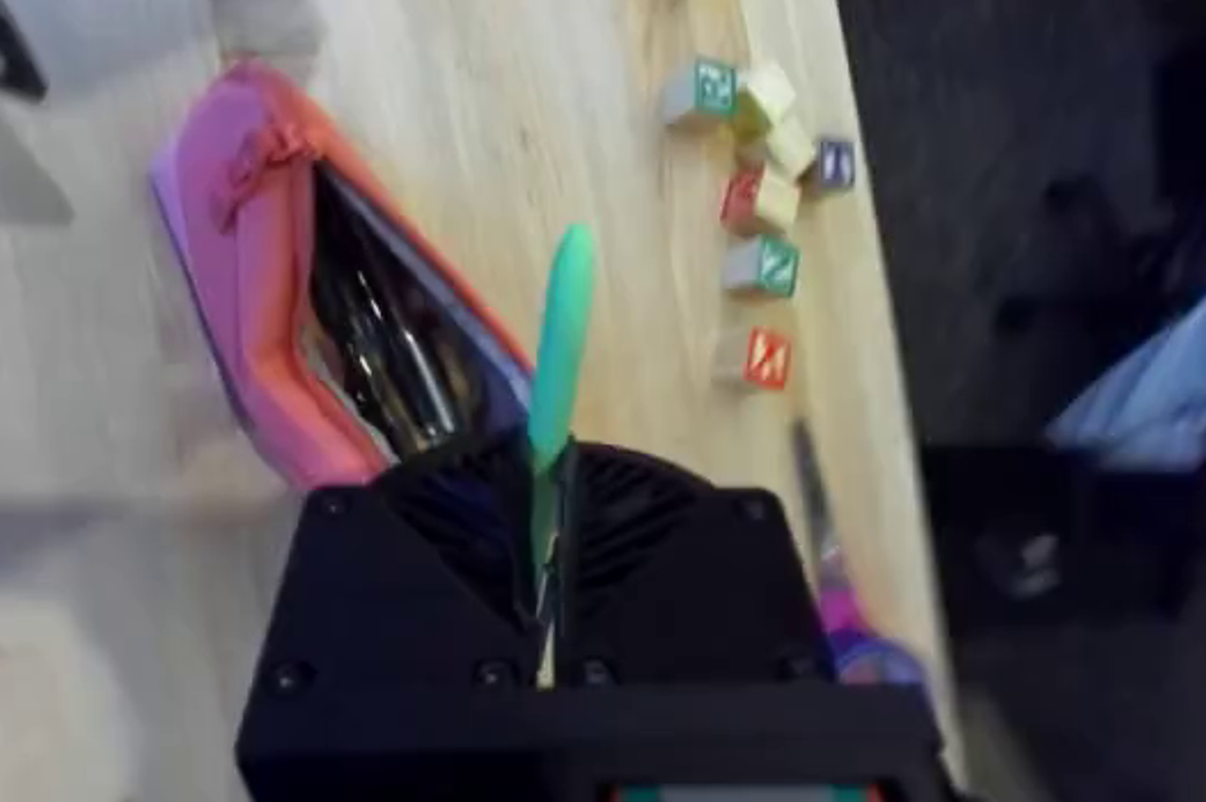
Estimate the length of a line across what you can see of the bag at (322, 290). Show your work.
Actual size: about 9.2 cm
Opposite edges: (223, 374), (405, 221)
Size in pixels = sqrt((405 - 223)^2 + (374 - 221)^2) = 238 px
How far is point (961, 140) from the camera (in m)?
2.056
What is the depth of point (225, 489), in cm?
35.9
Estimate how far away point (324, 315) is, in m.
0.356
